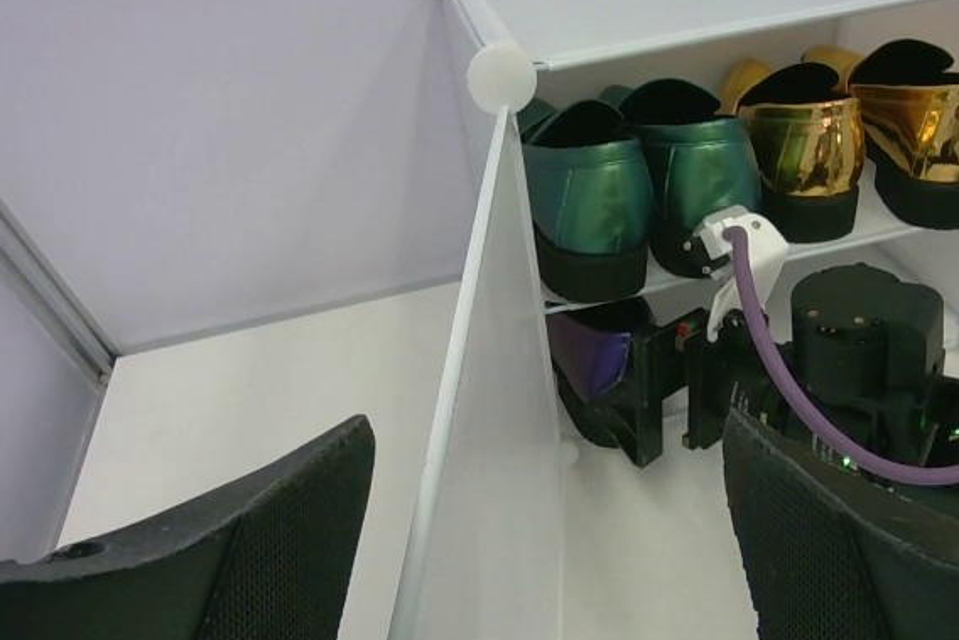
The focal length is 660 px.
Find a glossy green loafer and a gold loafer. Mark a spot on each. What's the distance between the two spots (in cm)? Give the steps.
Glossy green loafer: at (586, 173), depth ~ 41.7 cm
Gold loafer: at (932, 117), depth ~ 45.7 cm
Offset in the image plane ~ 24.9 cm
Depth offset = 45.7 - 41.7 = 4.0 cm
Distance = sqrt(offset in the image plane**2 + depth offset**2) = sqrt(24.9**2 + 4.0**2) = 25.2 cm
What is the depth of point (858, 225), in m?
0.509
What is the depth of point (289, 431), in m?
0.622
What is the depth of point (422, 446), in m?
0.594
